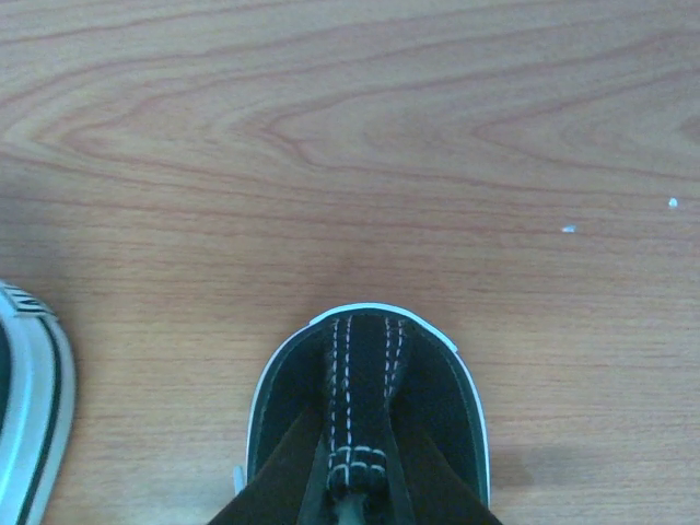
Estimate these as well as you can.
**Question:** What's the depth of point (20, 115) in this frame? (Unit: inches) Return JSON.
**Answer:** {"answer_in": 5.3}

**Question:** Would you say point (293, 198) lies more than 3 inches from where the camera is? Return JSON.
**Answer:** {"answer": true}

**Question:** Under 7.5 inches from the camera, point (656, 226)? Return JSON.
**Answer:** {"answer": true}

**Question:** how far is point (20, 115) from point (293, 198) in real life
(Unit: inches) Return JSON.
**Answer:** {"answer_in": 3.6}

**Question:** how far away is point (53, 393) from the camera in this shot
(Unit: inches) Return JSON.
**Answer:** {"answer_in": 4.7}

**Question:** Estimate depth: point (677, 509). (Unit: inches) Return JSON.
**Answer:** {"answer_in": 5.3}

